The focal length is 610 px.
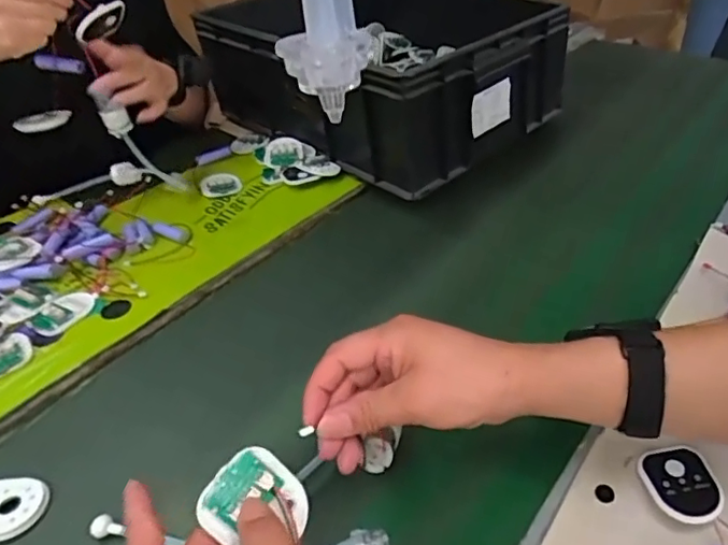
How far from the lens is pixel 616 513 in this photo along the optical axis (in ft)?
1.403

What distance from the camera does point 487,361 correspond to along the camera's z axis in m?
0.370

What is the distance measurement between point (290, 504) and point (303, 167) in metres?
0.541

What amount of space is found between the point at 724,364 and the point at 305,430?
26.0cm

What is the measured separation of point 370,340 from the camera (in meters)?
0.386

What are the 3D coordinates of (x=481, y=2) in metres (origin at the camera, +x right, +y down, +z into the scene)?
(0.192, -0.439, 0.929)

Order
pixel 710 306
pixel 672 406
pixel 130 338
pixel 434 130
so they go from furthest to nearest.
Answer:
pixel 434 130
pixel 130 338
pixel 710 306
pixel 672 406

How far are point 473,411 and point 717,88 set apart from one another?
896mm

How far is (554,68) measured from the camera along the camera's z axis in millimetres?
873

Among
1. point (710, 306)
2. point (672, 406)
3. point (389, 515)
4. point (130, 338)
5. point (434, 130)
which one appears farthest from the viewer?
point (434, 130)

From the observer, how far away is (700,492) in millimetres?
409

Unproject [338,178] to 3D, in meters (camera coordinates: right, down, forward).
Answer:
(-0.031, -0.130, 0.831)

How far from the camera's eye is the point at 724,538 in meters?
0.401

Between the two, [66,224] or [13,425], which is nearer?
[13,425]

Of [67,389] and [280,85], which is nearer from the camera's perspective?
[67,389]

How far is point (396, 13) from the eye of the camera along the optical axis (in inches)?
42.13

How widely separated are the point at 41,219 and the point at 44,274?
0.141m

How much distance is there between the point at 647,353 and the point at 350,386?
0.619 feet

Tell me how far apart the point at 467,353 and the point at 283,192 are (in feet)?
1.638

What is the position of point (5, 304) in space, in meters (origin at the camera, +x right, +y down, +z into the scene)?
(-0.365, 0.029, 0.696)

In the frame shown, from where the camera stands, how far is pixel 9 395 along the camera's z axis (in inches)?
23.67

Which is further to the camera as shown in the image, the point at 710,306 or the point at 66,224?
the point at 66,224

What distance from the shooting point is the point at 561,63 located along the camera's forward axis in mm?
891
